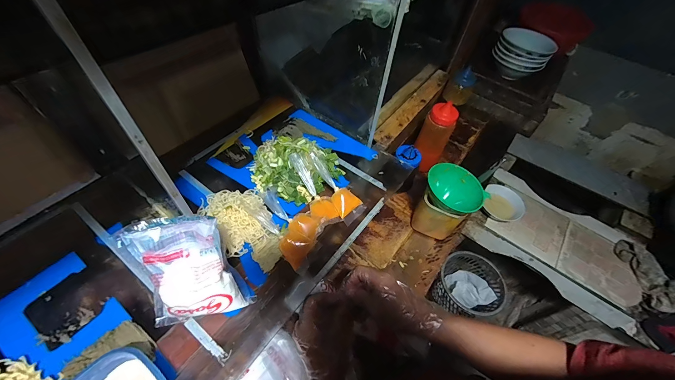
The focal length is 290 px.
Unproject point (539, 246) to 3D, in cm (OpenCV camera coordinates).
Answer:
(70.3, 19.7, 100.5)

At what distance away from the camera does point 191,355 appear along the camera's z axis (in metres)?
0.365

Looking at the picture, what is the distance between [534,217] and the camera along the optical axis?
1.068 m

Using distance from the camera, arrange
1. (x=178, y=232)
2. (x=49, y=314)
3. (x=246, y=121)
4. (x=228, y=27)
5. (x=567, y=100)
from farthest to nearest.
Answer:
(x=567, y=100), (x=246, y=121), (x=228, y=27), (x=49, y=314), (x=178, y=232)

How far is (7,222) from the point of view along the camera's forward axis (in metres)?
0.452

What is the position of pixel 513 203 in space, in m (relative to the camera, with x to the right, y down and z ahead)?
(0.638, 0.050, 1.046)

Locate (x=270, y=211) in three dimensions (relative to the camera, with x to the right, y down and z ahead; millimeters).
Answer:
(-113, 36, 486)

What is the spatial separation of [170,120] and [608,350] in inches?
28.40

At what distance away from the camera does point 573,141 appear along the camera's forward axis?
1.266m

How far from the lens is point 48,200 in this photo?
1.569 ft

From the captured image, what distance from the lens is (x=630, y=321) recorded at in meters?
0.888

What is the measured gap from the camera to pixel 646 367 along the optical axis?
0.856 feet

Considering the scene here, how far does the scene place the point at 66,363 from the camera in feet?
1.144

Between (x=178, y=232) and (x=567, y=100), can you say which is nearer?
(x=178, y=232)

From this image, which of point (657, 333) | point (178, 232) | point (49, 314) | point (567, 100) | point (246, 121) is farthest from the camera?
point (567, 100)

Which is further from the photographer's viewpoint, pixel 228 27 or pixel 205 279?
pixel 228 27

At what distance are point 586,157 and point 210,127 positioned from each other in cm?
147.3

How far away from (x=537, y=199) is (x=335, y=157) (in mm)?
956

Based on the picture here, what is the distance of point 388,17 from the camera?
1.411ft

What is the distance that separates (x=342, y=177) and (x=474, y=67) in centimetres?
67.9

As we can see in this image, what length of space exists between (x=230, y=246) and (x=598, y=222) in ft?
4.357

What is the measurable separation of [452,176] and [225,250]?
44.9 centimetres

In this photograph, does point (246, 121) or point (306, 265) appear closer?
point (306, 265)
